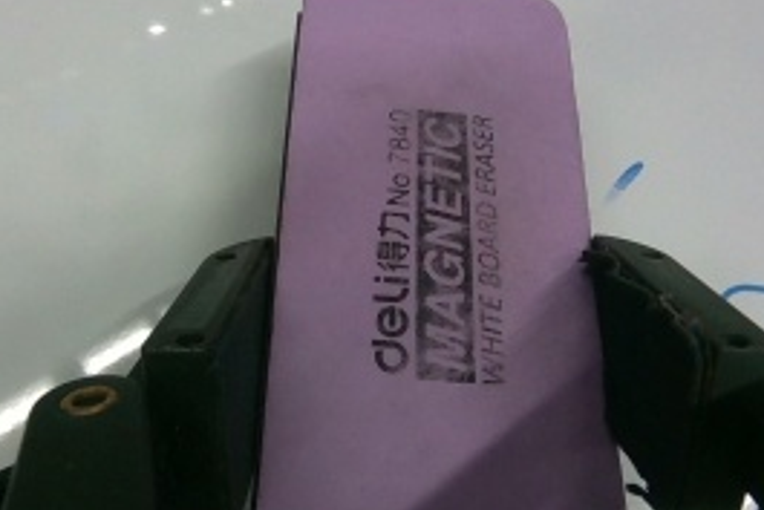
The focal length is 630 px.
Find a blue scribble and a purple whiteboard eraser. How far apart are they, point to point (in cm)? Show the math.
Blue scribble: at (742, 286), depth ≈ 13.4 cm
Purple whiteboard eraser: at (442, 485), depth ≈ 7.8 cm
Gap across the image ≈ 7.5 cm
Depth gap = 13.4 - 7.8 = 5.6 cm
Total distance = √(gap across the image² + depth gap²) = √(7.5² + 5.6²) = 9.4 cm
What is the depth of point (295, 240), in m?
0.088
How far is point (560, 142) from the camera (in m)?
0.100
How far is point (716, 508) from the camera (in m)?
0.071
